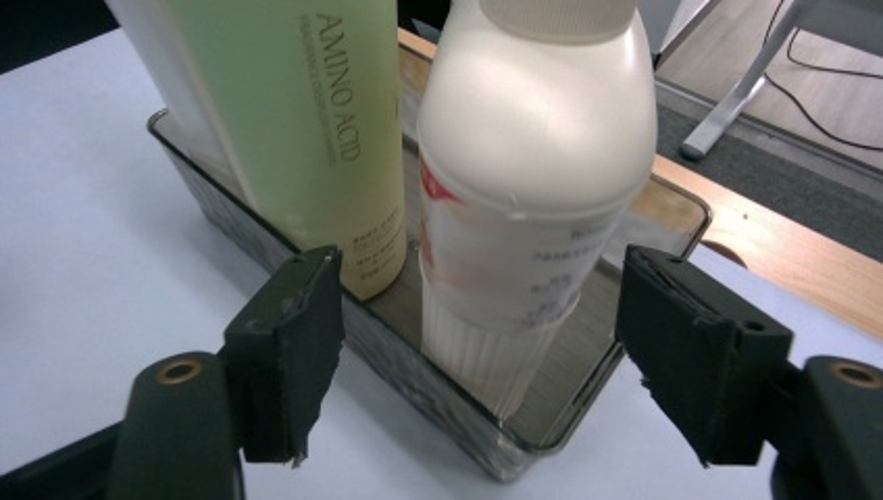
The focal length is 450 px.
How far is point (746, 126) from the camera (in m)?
1.374
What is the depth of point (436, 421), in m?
0.220
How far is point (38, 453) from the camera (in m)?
0.217
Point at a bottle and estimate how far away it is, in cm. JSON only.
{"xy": [538, 117], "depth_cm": 8.6}
